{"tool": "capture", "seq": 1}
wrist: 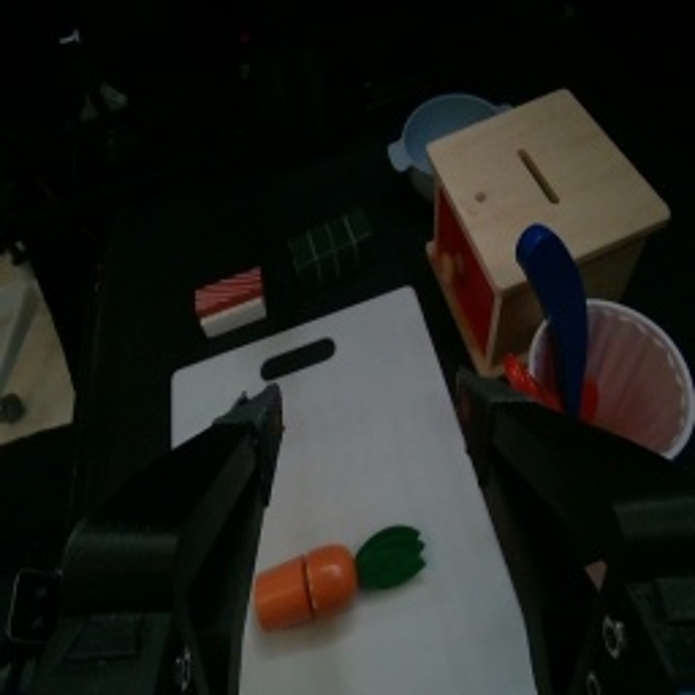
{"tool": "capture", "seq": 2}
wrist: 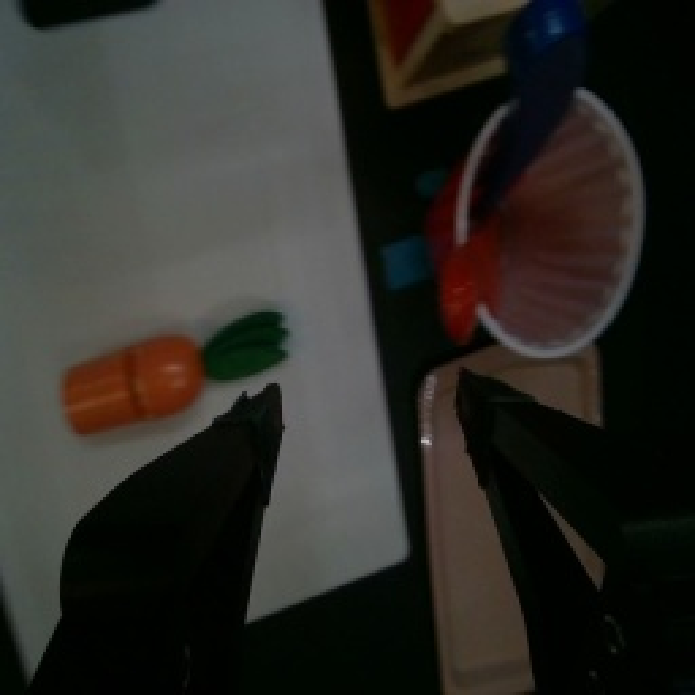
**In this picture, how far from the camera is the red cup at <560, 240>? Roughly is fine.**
10 inches

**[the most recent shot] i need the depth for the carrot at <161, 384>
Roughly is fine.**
10 inches

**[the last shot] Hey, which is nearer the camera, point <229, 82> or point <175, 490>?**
point <175, 490>

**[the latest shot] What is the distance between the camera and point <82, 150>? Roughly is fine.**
10 inches

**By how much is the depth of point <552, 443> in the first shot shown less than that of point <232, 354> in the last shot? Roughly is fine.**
7 inches

